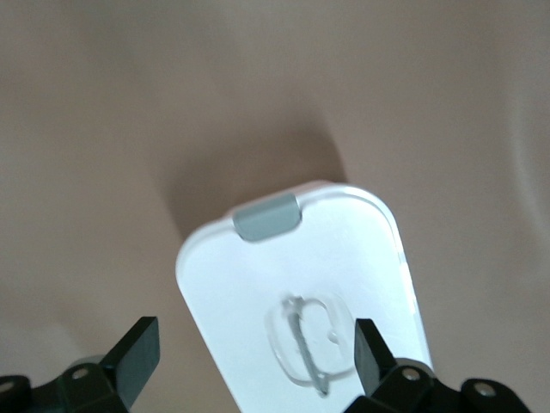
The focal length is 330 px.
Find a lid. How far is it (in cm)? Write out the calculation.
Pixel: (278, 277)
Opposite edges: (202, 338), (408, 271)
Size in the image = √((408 − 202)² + (338 − 271)²) = 217 px
True size ≈ 23.8 cm
Depth = focal length × true size / size in the image = 330 × 23.8 / 217 = 36.2 cm
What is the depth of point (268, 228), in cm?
32.4
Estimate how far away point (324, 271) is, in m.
0.35
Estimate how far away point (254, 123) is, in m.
0.45
